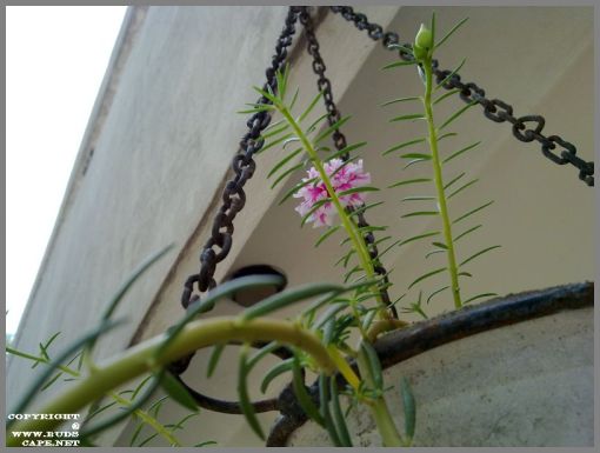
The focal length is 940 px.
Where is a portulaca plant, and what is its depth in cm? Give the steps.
Location: (325, 305)
Edge pixels: (11, 442), (466, 107)
Apparent span = √((466 − 11)² + (442 − 107)²) = 565 px
Real span ≈ 20.3 cm
Distance = focal length × real span / apparent span = 940 × 20.3 / 565 = 33.8 cm
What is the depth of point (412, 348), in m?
0.331
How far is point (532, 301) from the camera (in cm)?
32.4
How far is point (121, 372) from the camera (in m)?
0.253
